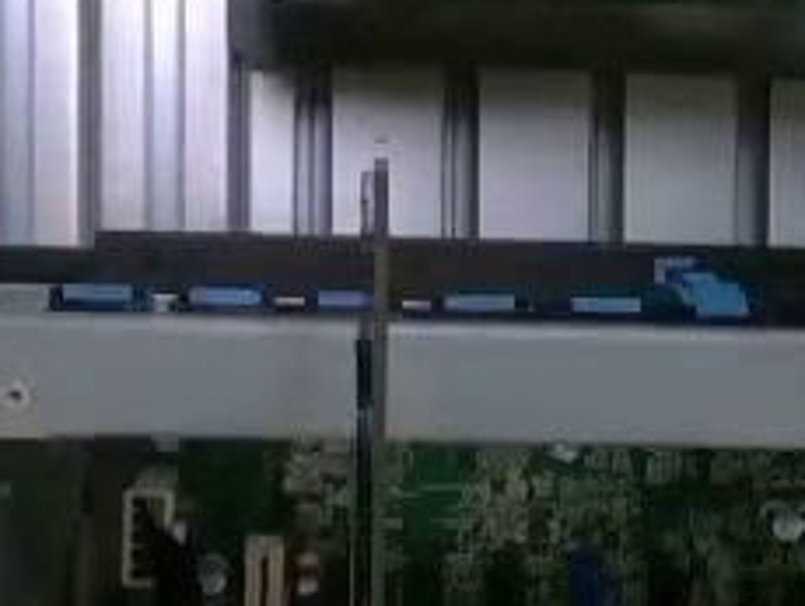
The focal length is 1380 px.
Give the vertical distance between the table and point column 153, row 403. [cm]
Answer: 17.3 centimeters.
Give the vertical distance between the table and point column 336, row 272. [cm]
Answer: 1.7 centimeters.
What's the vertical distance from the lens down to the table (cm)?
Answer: 37.1 centimeters.
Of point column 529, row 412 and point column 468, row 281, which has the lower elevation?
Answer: Point column 468, row 281.
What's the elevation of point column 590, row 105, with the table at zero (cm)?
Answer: 0.0 centimeters.
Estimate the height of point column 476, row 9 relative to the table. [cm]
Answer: 1.8 centimeters.
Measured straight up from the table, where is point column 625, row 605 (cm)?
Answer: 2.1 centimeters.
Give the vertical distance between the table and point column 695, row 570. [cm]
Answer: 2.2 centimeters.
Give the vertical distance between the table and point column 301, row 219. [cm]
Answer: 0.0 centimeters.
